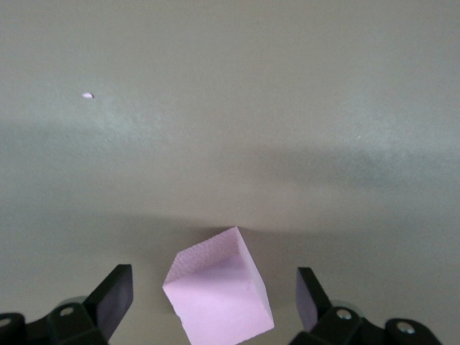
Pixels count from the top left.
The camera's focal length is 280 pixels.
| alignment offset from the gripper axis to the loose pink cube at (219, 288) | right 0 cm, then down 2 cm |
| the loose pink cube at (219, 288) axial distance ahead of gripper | 3 cm |
